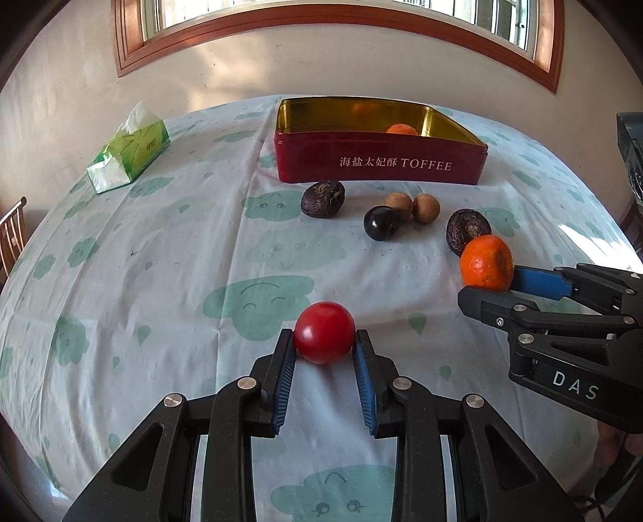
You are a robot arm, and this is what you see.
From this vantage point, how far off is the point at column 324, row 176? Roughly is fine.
I'd estimate 23 centimeters.
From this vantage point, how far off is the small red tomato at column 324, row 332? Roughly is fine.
I'd estimate 10 centimeters.
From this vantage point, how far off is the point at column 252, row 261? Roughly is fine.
I'd estimate 17 centimeters.
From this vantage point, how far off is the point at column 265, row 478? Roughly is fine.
I'd estimate 8 centimeters.
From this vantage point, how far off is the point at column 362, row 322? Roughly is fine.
I'd estimate 14 centimeters.
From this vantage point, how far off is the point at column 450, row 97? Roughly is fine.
I'd estimate 55 centimeters.
